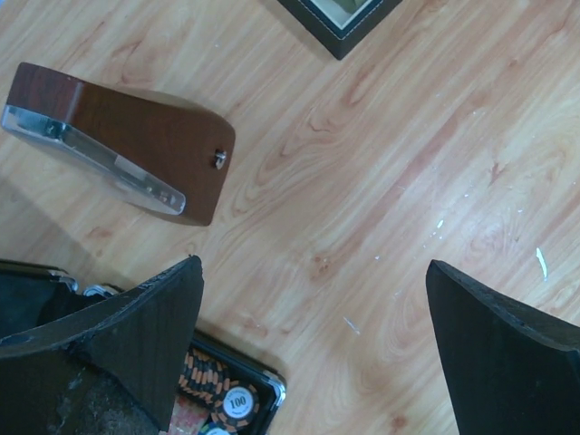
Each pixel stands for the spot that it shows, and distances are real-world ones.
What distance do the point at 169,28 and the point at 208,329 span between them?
310 mm

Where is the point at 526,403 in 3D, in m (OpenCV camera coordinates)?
(0.048, 0.038, 0.076)

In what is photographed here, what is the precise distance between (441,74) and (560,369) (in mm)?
374

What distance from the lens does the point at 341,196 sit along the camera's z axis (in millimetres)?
387

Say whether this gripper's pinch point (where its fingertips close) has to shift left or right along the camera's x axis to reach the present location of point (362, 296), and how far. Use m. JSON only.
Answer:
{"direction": "right", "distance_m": 0.063}

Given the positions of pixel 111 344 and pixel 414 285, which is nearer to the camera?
pixel 111 344

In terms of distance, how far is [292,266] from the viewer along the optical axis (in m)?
0.389

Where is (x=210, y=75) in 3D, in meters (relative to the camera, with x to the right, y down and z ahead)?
(-0.080, -0.144, 0.406)

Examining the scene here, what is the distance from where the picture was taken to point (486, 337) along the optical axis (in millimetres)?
95

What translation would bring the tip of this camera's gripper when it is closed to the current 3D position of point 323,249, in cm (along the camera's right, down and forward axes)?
(2.4, 1.3, 23.8)

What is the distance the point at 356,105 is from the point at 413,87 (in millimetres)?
60

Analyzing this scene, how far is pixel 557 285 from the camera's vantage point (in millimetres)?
361

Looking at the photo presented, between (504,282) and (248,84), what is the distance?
0.321m

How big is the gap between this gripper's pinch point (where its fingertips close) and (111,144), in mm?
155

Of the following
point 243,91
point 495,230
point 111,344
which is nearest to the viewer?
point 111,344

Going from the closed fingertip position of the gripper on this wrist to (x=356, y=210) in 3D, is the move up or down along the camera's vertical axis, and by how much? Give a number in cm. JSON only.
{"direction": "up", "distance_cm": 2.6}

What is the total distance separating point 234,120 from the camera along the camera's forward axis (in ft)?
1.317

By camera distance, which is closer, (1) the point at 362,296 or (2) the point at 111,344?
(2) the point at 111,344

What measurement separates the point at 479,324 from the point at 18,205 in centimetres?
46.0

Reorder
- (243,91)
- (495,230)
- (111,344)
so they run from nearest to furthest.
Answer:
(111,344)
(495,230)
(243,91)

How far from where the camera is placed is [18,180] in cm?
42.0

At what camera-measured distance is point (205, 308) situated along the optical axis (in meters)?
0.396

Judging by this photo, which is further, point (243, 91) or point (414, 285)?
point (243, 91)

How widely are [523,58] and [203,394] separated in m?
0.446

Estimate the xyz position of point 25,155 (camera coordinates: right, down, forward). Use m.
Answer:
(-0.271, -0.064, 0.421)

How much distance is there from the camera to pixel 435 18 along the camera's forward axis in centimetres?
38.5

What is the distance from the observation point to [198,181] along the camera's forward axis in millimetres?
339
